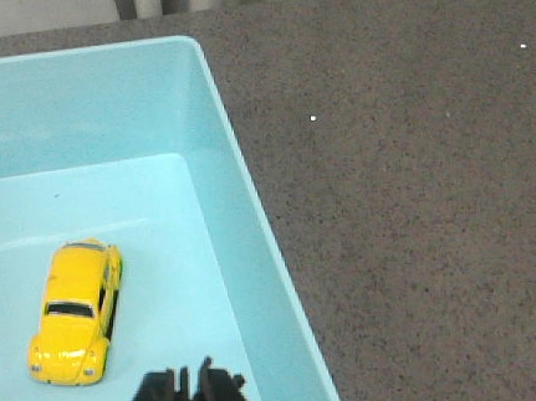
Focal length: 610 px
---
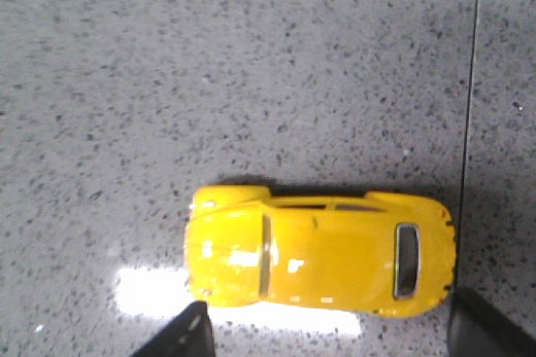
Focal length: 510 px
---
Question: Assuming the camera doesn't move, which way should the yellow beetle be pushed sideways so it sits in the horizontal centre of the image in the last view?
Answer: left

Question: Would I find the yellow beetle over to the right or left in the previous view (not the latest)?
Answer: left

